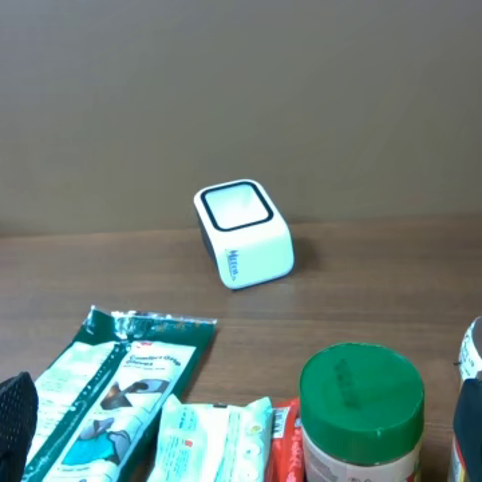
Q1. The packet at pixel [123, 367] within 0.21 metres of the fingers' ends?
A1. Nope

Q2. depth of the barcode at pixel [281, 413]
A2. Approx. 0.31 metres

Q3. Do you need to move left to be aligned with the barcode at pixel [281, 413]?
A3. Nope

Q4. In the tool frame, what's the up/down move from the current aim to the barcode at pixel [281, 413]?
A4. 0.17 metres down

